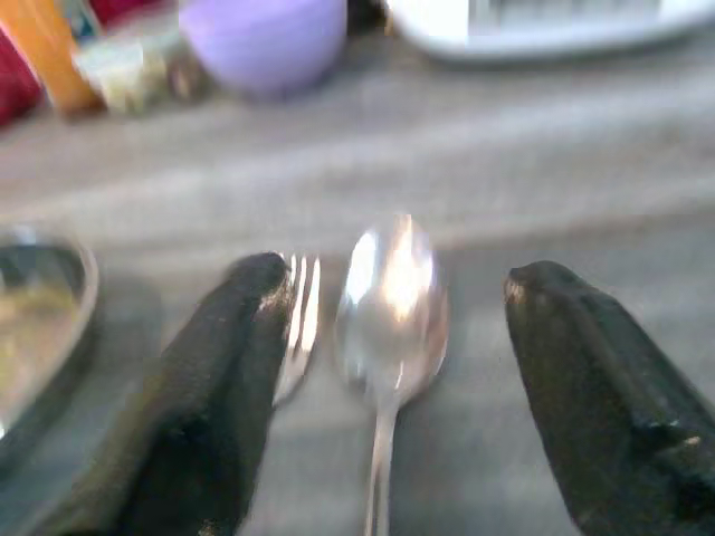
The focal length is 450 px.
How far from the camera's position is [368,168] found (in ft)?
0.848

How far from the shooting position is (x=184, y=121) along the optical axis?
38.3 cm

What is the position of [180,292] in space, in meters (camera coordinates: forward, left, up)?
(0.200, 0.079, -0.014)

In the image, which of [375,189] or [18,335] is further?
[375,189]

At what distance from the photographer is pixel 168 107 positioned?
1.366 feet

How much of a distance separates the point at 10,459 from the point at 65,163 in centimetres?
29.1

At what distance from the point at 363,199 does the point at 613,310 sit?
0.556 ft

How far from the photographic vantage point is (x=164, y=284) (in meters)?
0.206

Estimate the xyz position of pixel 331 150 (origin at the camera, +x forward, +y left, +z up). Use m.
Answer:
(0.285, 0.018, 0.069)

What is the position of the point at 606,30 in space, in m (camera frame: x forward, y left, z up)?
(0.281, -0.153, 0.143)

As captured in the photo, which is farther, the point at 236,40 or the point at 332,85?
the point at 332,85

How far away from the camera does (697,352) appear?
0.133 m

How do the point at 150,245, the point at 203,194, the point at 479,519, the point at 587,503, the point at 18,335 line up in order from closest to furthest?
the point at 587,503
the point at 479,519
the point at 18,335
the point at 150,245
the point at 203,194

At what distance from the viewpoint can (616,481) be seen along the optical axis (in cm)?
6.3

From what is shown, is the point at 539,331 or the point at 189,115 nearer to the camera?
the point at 539,331

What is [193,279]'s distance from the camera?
0.205 metres

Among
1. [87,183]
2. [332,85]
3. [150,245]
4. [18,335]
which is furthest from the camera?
[332,85]

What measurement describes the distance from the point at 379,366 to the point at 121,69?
0.372 meters

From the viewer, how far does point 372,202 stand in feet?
0.755

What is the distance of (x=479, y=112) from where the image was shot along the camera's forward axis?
0.285m

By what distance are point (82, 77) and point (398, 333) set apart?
0.429 metres

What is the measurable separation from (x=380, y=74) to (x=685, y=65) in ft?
0.683

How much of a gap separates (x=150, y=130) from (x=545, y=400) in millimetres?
393
